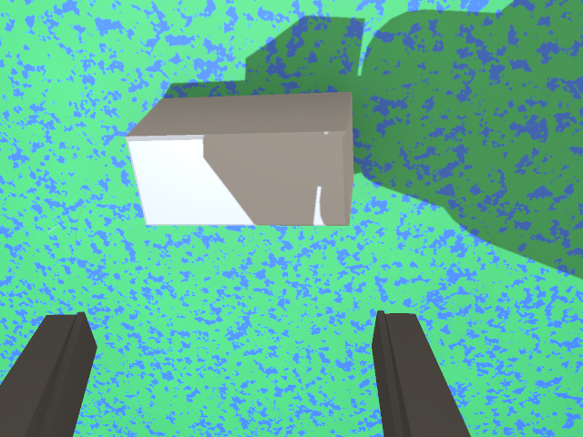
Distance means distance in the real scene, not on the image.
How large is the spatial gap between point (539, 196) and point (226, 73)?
135 millimetres

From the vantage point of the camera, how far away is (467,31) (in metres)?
0.211

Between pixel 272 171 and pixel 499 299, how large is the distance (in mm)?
131

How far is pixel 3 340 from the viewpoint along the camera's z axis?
0.325 m

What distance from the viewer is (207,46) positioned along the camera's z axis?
0.226 metres

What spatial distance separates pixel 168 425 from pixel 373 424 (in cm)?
11.8

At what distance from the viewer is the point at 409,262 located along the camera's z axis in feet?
0.865

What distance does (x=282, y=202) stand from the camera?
0.207m

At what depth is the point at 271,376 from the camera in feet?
1.020

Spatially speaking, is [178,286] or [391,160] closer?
[391,160]

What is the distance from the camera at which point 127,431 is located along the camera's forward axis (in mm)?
351

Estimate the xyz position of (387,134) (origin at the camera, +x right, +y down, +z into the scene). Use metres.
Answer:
(0.038, -0.033, 0.234)

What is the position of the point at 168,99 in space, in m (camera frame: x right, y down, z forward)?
(-0.050, -0.048, 0.235)

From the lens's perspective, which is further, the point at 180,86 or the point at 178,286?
the point at 178,286

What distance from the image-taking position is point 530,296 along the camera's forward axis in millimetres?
264

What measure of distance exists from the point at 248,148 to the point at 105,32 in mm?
82
